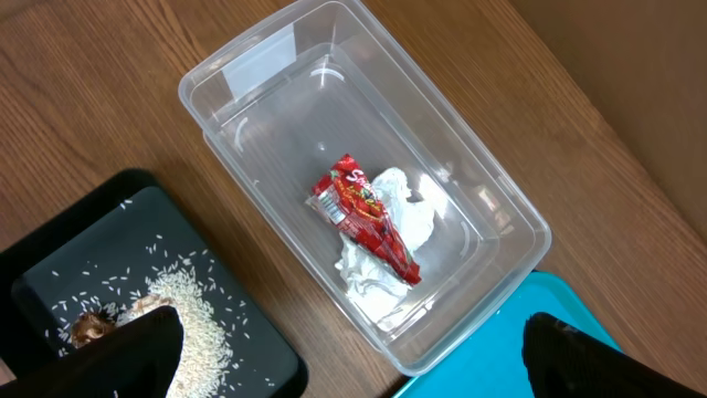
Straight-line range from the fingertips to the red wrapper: 9.6 inches.
